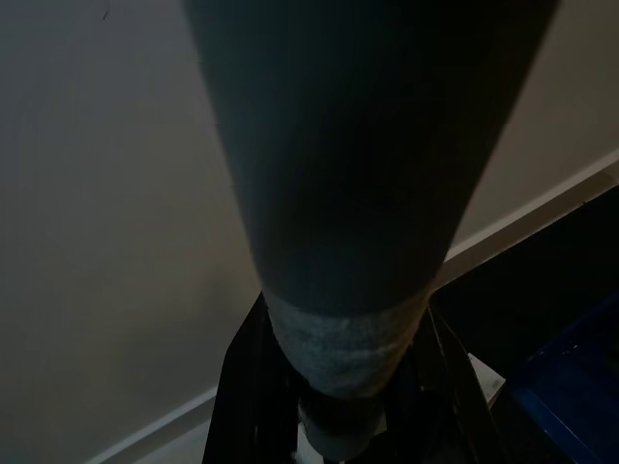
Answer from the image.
Tell me the distance from the camera to pixel (355, 80). Reply in plain English.
It's 3.9cm away.

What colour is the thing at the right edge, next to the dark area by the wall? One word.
Blue

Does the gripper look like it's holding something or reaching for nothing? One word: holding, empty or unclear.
Unclear

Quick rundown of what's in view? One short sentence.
A big grey-green tapered object with a pale band, dark shapes behind it, a pale wall with a baseboard, and something blue at the right edge.

